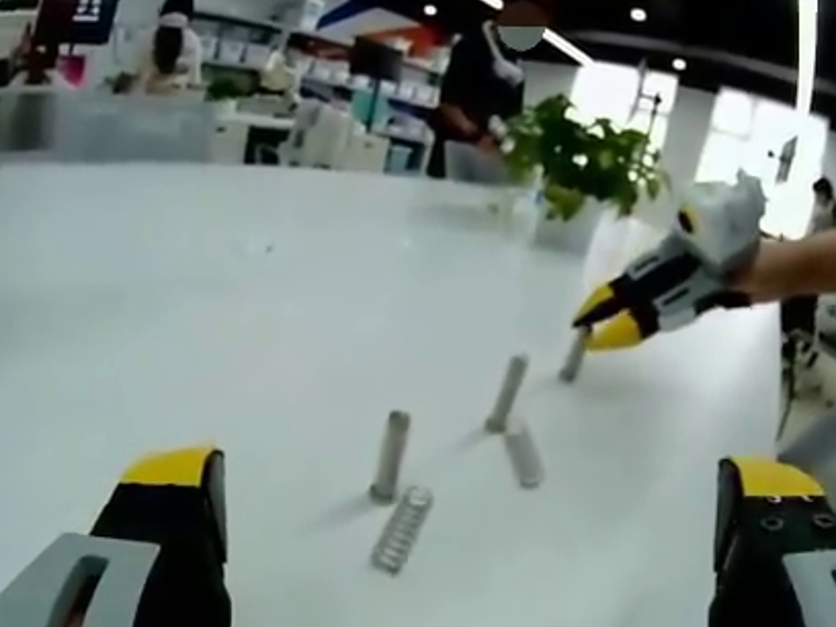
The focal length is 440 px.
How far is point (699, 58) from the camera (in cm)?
421.6
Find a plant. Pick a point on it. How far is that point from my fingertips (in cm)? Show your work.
Where the fingertips would meet: at (491, 462), depth ≈ 11.6 cm
Plant: at (599, 160), depth ≈ 87.5 cm
Ahead = object depth − fingertip depth = 87.5 − 11.6 = 75.9 cm
Right of the fingertips ≈ 24.9 cm
Down from the fingertips ≈ -26.5 cm
Total distance = √(ahead² + right² + down²) = √(75.9² + 24.9² + (-26.5)²) = 84.2 cm
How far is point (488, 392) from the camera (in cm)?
34.4
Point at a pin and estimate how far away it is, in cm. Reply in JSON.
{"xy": [517, 365], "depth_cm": 28.1}
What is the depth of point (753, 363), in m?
0.535
